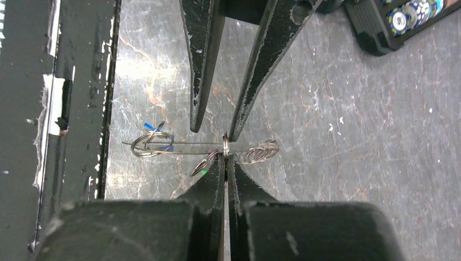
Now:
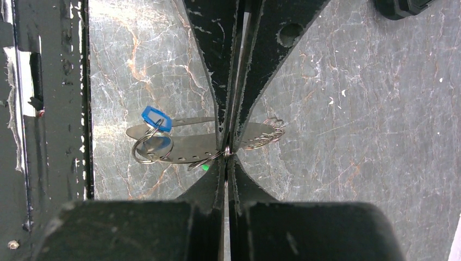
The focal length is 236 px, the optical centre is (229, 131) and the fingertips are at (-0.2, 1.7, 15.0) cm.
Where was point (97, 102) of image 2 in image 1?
[116, 123]
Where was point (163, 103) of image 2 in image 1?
[176, 126]
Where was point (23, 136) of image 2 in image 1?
[45, 153]
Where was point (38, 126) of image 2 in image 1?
[60, 144]
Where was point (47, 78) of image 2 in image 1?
[74, 101]
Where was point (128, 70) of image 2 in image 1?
[146, 96]
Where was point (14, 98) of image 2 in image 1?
[44, 117]
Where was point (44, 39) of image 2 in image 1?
[78, 69]
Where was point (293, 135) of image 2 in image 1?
[297, 159]
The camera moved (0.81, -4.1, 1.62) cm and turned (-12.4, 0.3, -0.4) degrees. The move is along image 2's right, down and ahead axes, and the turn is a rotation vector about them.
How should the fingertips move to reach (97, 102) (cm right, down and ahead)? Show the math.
Match in image 1: (116, 123)
Lens distortion: small
Corrected for the turn = (116, 123) rotated by (12.4, -0.3, 0.4) degrees = (111, 70)
Shift in y = 70 - 102 = -32 px
Pixels from centre = 70 - 131 = -61 px
Depth = (focal length * move down - pixels from centre * move ahead) / shift = (236 * (-4.1) - (-61) * 1.62) / (-32) = (-967.6 - (-98.82)) / (-32) = -868.78 / (-32) = 27.1 cm
Right of the camera = (x - centre x) * depth / focal length = (97 - 229) * 27.1 / 236 = -15.2 cm
Down from the camera = (y - centre y) * depth / focal length = (102 - 131) * 27.1 / 236 = -3.3 cm
From the fingertips = (right, down, depth) - fingertips = (-15.2, -3.3, 27.1) - (-0.2, 1.7, 15.0) = (-15.0, -5.0, 12.1) cm
Between the fingers? no
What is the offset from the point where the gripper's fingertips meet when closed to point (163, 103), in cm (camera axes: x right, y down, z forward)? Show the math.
Match in image 1: (176, 126)
Lens distortion: small
Corrected for the turn = (176, 126) rotated by (12.4, -0.3, 0.4) degrees = (173, 73)
Shift in y = 73 - 103 = -30 px
Pixels from centre = 73 - 131 = -58 px
Depth = (focal length * move down - pixels from centre * move ahead) / shift = (236 * (-4.1) - (-58) * 1.62) / (-30) = (-967.6 - (-93.96)) / (-30) = -873.64 / (-30) = 29.1 cm
Right of the camera = (x - centre x) * depth / focal length = (163 - 229) * 29.1 / 236 = -8.1 cm
Down from the camera = (y - centre y) * depth / focal length = (103 - 131) * 29.1 / 236 = -3.5 cm
From the fingertips = (right, down, depth) - fingertips = (-8.1, -3.5, 29.1) - (-0.2, 1.7, 15.0) = (-7.9, -5.2, 14.1) cm
Between the fingers? no
